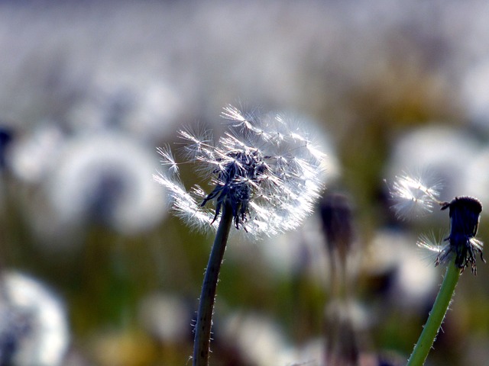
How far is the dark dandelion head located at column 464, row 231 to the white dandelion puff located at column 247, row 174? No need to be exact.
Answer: About 0.05 m
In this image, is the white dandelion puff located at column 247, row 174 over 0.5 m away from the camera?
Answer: No
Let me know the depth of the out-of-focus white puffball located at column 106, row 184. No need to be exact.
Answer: About 0.56 m
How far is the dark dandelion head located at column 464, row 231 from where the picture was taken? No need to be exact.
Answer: About 0.28 m
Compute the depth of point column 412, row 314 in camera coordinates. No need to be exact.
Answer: About 0.48 m
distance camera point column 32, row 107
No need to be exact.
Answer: About 0.75 m
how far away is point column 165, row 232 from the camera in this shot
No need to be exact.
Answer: About 0.57 m
